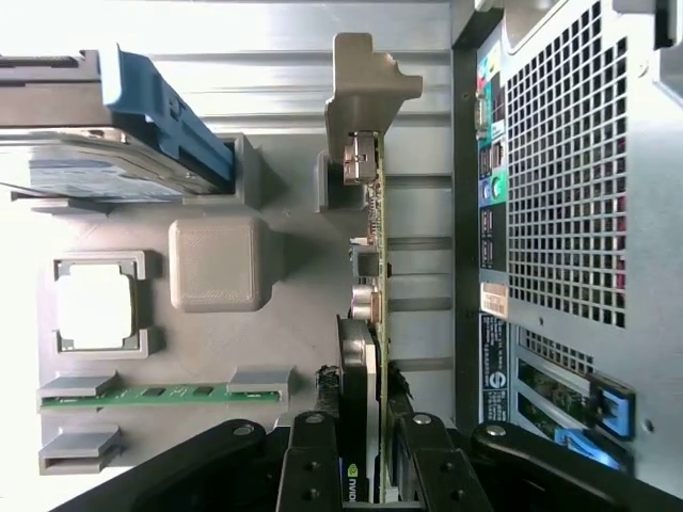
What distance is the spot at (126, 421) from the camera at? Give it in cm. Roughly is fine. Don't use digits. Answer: Twenty-six centimetres
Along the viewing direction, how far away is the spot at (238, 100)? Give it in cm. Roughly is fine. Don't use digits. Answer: Twenty-seven centimetres
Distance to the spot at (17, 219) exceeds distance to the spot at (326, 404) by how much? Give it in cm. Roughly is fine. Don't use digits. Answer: Fourteen centimetres
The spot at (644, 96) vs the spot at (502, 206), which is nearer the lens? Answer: The spot at (644, 96)
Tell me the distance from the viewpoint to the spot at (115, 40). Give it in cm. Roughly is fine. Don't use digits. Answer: Twenty-six centimetres
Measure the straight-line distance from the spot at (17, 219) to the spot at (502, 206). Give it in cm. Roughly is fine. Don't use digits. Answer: Thirty centimetres
